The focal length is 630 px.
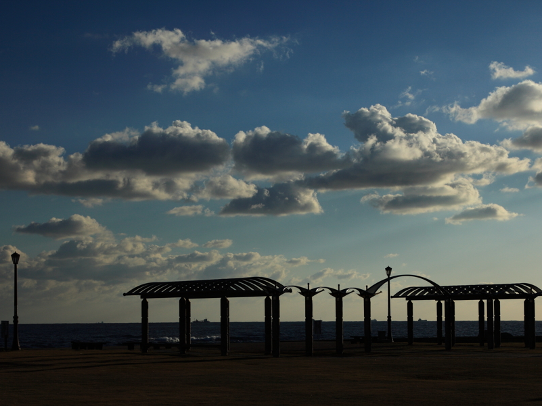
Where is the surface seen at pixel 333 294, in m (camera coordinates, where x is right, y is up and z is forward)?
(2.96, -4.40, 30.17)

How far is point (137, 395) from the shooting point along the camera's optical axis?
48.4 ft

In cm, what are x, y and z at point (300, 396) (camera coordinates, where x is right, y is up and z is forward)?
(68, -454, 1475)

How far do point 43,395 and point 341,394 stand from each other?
7.01 meters

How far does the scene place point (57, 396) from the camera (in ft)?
47.6

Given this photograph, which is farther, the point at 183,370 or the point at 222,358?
the point at 222,358

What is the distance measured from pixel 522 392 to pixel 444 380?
343 cm

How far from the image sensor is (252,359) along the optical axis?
88.2 feet

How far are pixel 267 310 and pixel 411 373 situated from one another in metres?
9.16

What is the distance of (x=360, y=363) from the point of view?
2470 centimetres

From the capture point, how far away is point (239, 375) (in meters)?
19.7

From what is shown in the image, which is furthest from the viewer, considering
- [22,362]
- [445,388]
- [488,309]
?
[488,309]

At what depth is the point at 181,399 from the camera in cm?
1404

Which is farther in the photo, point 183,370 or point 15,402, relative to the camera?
point 183,370

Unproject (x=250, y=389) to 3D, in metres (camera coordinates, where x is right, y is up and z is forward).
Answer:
(-0.54, -4.78, 16.10)

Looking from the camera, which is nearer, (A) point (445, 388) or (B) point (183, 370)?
(A) point (445, 388)

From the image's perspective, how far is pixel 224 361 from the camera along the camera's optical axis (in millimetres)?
26009

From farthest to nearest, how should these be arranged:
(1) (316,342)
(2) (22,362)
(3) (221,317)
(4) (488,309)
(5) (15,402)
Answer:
(1) (316,342) > (4) (488,309) > (3) (221,317) > (2) (22,362) > (5) (15,402)

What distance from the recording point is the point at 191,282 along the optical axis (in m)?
30.7

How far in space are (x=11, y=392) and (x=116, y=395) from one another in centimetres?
272

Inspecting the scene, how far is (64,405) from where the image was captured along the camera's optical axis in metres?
13.1

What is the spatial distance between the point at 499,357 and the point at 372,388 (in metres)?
14.1

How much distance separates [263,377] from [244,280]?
9539 mm
